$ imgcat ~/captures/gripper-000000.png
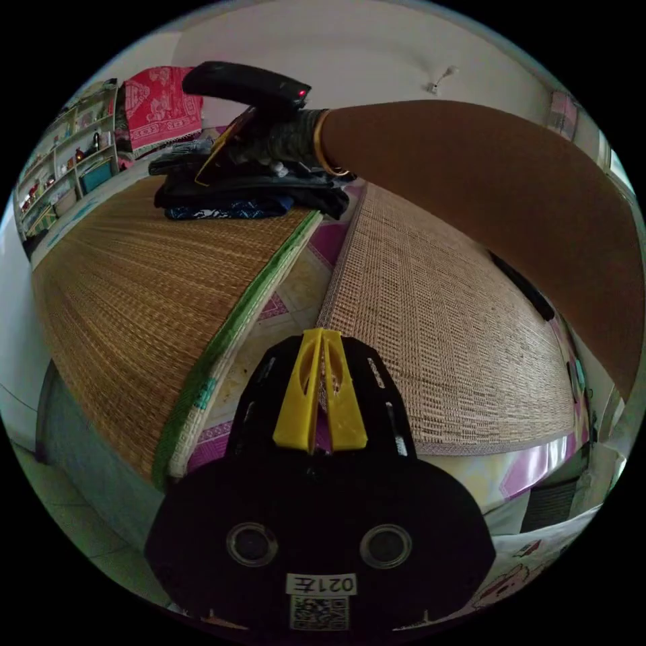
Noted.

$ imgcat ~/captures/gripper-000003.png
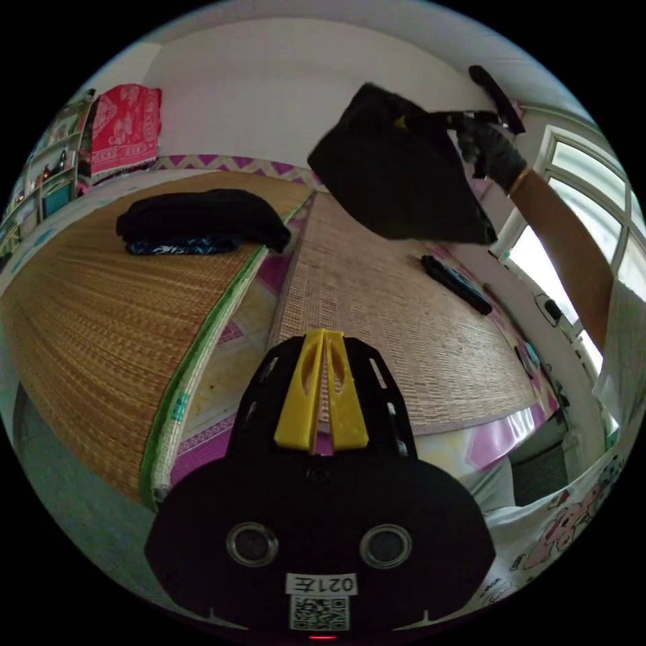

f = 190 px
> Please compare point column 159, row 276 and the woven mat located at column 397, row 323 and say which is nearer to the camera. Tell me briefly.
point column 159, row 276
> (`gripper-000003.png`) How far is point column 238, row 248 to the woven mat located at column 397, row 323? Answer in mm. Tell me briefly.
Looks like 458 millimeters.
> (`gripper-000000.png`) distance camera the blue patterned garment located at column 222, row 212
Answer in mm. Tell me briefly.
Roughly 341 millimeters.
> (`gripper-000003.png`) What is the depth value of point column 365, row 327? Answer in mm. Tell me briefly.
Roughly 412 millimeters.
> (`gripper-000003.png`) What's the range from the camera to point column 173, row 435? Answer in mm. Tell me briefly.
Maybe 160 millimeters.
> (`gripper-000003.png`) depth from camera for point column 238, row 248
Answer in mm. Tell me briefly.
Depth: 444 millimeters.
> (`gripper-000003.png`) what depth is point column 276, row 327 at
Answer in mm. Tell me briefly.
333 millimeters, roughly.
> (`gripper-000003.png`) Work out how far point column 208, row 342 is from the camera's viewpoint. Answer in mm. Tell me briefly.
Somewhere near 258 millimeters.
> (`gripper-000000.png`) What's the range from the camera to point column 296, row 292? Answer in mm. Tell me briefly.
313 millimeters or so.
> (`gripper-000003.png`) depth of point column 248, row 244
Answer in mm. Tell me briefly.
The camera is 463 millimeters from point column 248, row 244.
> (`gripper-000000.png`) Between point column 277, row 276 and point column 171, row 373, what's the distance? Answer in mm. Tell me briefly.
Somewhere around 209 millimeters.
